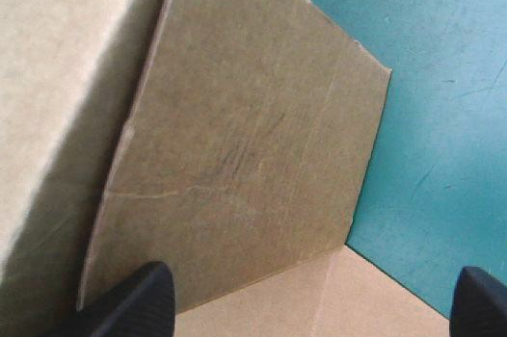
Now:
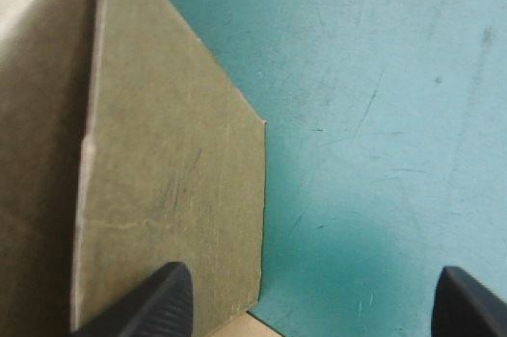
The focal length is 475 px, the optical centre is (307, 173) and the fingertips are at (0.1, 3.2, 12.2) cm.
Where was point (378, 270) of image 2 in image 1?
out of view
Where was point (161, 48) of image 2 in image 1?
[247, 23]
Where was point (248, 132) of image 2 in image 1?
[361, 86]
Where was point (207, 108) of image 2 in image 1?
[304, 71]
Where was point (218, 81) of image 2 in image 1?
[327, 40]
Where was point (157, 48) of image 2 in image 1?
[241, 24]
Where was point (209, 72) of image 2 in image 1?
[316, 34]
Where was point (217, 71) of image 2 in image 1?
[328, 30]
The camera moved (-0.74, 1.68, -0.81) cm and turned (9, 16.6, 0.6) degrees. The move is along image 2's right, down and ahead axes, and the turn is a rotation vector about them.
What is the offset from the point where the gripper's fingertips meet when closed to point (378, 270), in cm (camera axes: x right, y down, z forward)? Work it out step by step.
In image 1: out of view, so can't triangulate
Depth ≈ 26.1 cm
Right of the camera = (x - centre x) · depth / focal length = (378 - 307) · 26.1 / 475 = 3.9 cm
Down from the camera = (y - centre y) · depth / focal length = (270 - 173) · 26.1 / 475 = 5.3 cm
From the fingertips = (right, down, depth) - fingertips = (3.9, 5.3, 26.1) - (0.1, 3.2, 12.2) = (3.8, 2.1, 13.9) cm
Between the fingers? no
